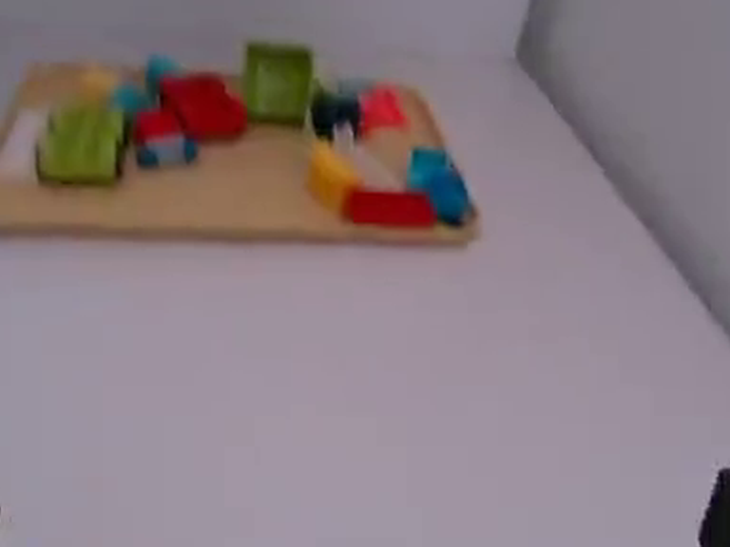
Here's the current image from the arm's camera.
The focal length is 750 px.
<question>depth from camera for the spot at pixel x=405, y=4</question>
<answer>33.9 inches</answer>
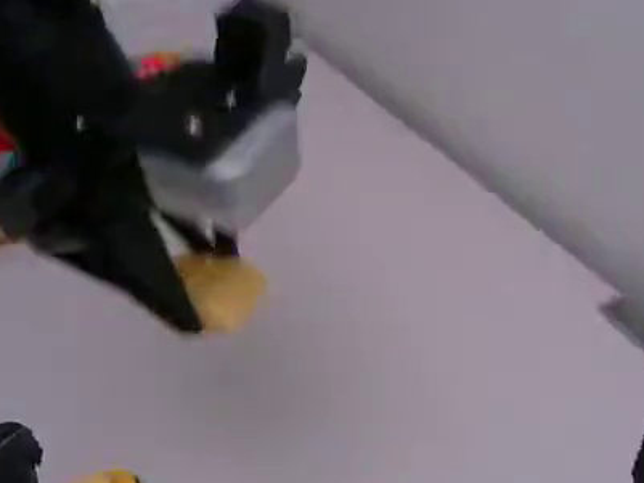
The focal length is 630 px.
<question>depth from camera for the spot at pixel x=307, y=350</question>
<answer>18.2 inches</answer>
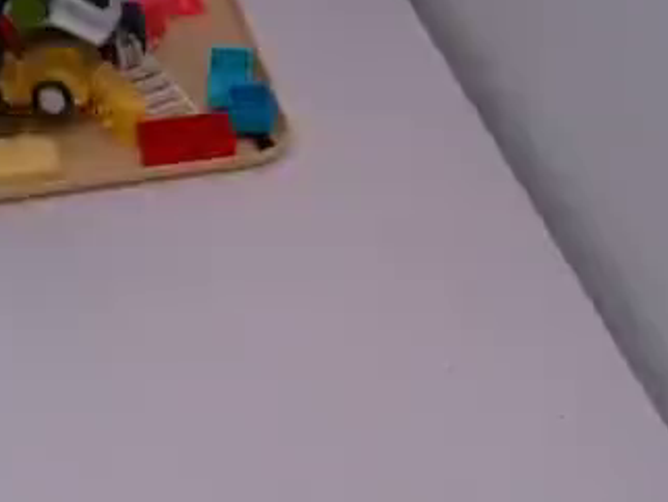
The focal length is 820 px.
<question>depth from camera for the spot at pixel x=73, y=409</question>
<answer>17.2 inches</answer>
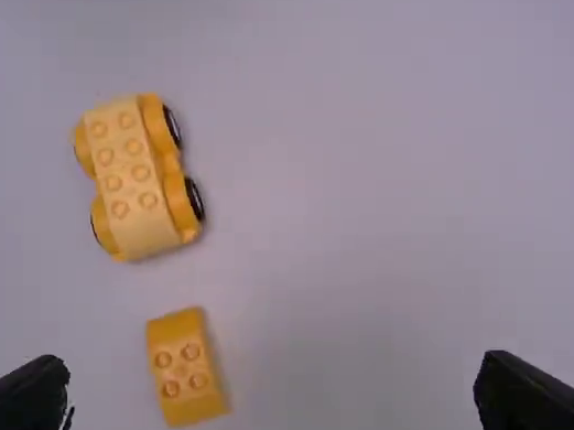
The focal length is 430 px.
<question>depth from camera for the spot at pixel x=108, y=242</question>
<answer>9.3 inches</answer>
